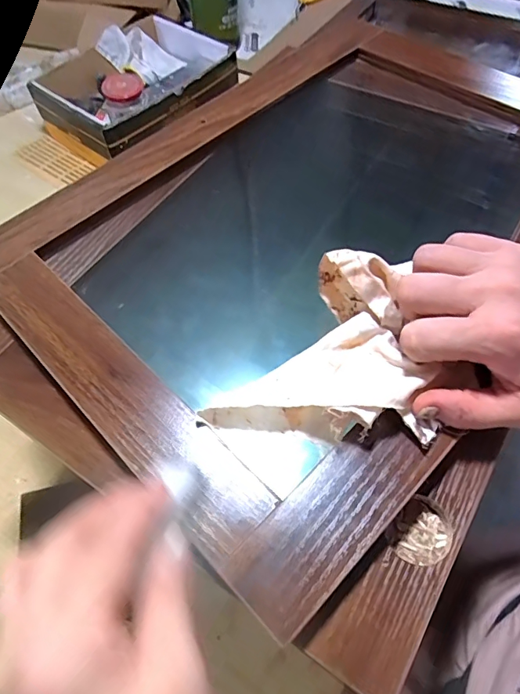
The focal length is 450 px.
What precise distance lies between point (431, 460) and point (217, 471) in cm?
11.4

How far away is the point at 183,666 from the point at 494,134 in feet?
1.500

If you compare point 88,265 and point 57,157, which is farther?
point 57,157

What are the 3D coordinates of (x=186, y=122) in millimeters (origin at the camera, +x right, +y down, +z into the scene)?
(-68, -208, 420)

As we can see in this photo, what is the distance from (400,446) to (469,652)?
167 millimetres

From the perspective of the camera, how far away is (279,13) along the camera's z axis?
1188 mm

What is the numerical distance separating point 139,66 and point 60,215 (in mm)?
685

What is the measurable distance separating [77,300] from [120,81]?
0.604m

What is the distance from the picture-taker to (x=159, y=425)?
259mm

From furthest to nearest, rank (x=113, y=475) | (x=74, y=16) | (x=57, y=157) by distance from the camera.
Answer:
(x=74, y=16)
(x=57, y=157)
(x=113, y=475)

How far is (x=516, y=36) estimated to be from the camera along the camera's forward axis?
0.993 meters

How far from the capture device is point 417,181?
0.480 meters

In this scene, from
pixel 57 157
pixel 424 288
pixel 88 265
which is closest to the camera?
pixel 424 288

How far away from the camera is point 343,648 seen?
0.212 m

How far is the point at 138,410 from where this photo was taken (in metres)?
0.265

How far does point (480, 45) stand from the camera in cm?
98.5

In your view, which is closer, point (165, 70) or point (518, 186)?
point (518, 186)

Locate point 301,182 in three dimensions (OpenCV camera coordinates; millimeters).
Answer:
(51, -200, 553)

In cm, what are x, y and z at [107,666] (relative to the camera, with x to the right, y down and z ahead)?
(-4.9, 10.2, 14.6)

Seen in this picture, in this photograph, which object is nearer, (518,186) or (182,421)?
(182,421)

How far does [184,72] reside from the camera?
88.3 centimetres

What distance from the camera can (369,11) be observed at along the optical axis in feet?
3.593

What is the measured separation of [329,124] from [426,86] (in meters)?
0.102
